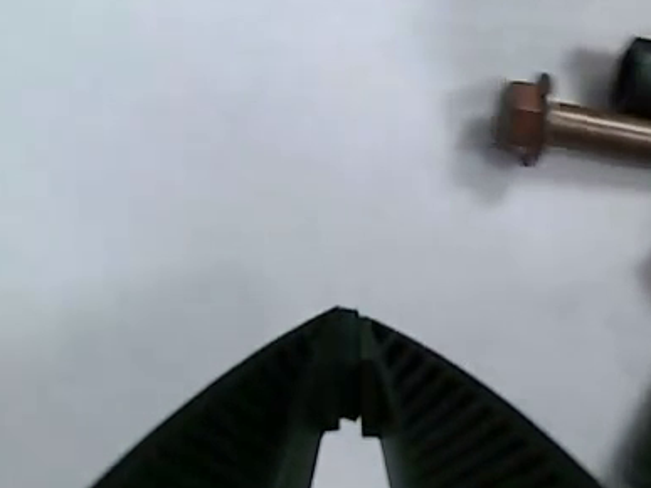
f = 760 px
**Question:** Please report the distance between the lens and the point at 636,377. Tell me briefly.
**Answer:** Roughly 15.3 centimetres.

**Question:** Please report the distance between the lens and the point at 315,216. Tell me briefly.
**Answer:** Roughly 16.1 centimetres.

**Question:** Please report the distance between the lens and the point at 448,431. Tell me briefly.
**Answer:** Roughly 10.2 centimetres.

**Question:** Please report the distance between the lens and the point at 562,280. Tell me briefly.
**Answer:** Roughly 15.8 centimetres.

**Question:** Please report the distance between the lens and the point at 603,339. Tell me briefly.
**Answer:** Roughly 15.5 centimetres.

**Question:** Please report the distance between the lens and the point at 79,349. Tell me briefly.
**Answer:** Roughly 15.2 centimetres.

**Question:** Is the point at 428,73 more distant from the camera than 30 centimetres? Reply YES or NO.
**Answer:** NO.

